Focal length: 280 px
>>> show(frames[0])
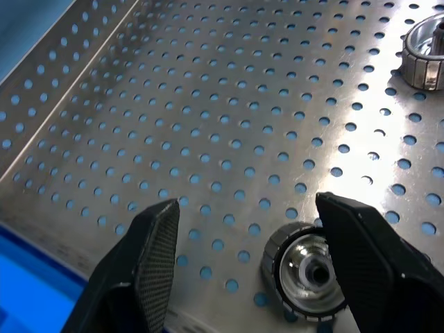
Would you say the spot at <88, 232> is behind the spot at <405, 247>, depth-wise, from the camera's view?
yes

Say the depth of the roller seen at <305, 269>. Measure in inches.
4.8 inches

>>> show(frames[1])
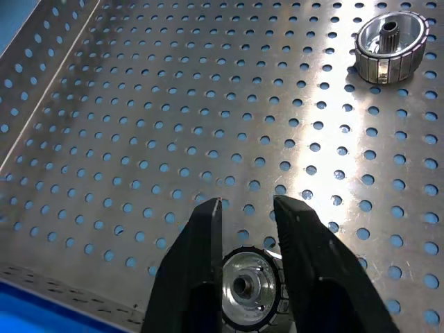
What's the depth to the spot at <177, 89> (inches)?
8.4 inches

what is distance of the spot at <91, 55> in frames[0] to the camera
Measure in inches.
9.7 inches

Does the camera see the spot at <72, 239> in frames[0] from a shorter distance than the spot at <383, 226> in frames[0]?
no

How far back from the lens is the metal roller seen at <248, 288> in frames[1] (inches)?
5.0 inches

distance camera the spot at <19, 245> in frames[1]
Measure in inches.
7.4 inches

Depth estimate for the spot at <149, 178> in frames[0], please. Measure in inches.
7.0 inches

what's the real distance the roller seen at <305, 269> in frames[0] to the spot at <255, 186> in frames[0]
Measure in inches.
2.1 inches

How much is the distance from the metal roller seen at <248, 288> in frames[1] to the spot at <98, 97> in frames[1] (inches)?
7.6 inches

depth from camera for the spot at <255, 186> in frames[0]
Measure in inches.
6.2 inches

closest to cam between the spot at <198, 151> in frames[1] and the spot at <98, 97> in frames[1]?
the spot at <198, 151> in frames[1]

